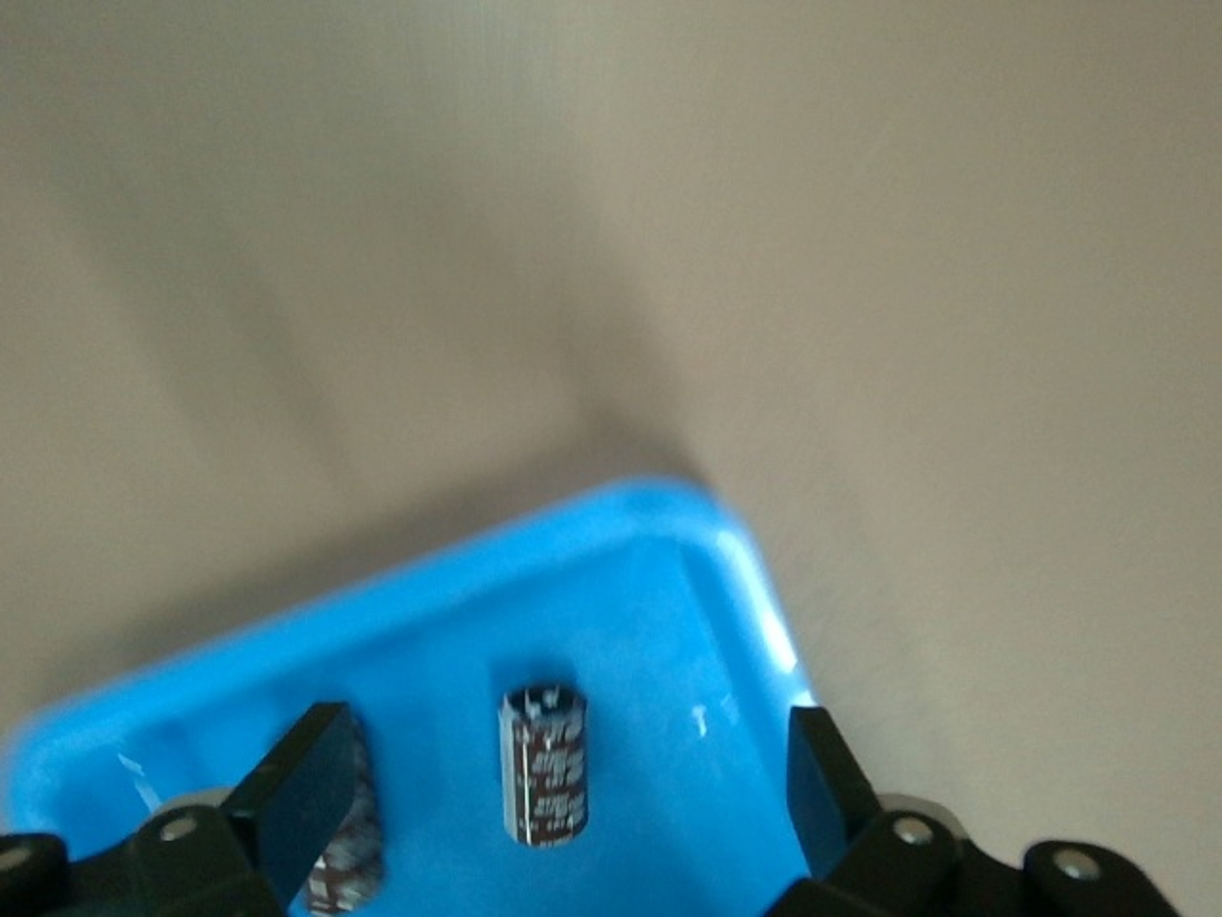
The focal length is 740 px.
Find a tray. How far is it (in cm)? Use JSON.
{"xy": [650, 574], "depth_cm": 26.1}
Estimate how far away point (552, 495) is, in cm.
25.6
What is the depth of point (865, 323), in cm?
24.6
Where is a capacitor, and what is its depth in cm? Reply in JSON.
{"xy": [547, 765], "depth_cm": 24.7}
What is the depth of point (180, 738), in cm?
27.0
